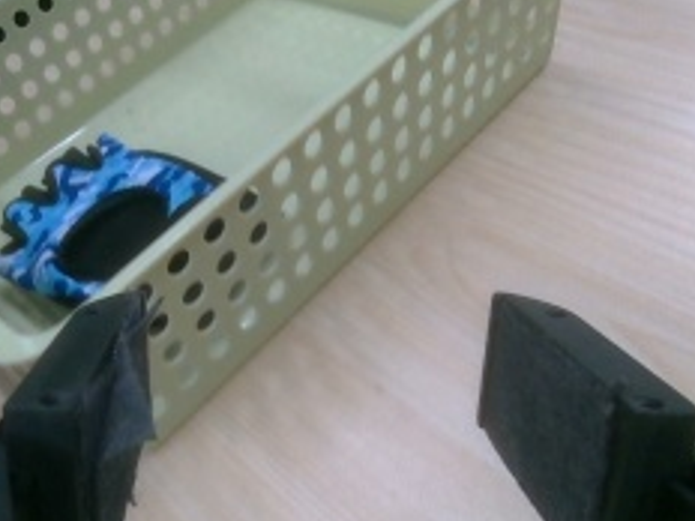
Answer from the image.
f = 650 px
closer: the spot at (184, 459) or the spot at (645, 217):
the spot at (184, 459)
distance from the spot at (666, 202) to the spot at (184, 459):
206 millimetres
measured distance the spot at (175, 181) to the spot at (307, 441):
130 millimetres
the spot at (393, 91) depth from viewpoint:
235 millimetres
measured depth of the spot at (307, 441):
221 millimetres
